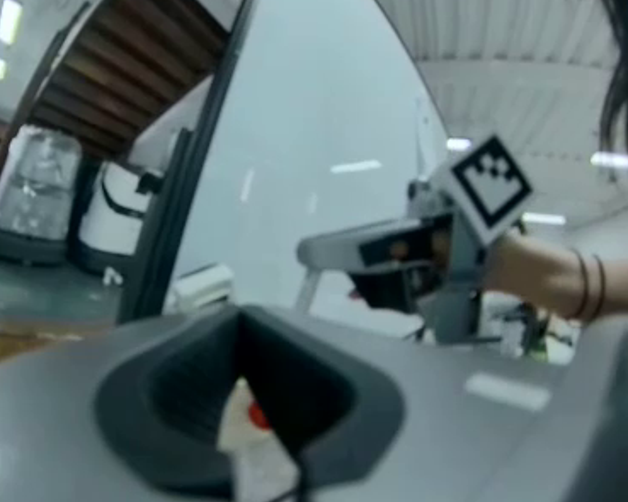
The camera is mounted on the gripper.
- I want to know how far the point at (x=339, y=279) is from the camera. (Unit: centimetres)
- Close to 48.6 cm.
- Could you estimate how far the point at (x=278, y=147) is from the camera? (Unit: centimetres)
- 31.1 cm from the camera.
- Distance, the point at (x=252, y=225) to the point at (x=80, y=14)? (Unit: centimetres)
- It's about 292.1 cm.
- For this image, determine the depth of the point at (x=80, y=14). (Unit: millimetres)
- 1024 mm from the camera.
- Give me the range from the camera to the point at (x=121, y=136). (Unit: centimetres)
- I'd say 224.1 cm.
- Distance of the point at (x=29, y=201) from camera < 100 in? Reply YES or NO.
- YES
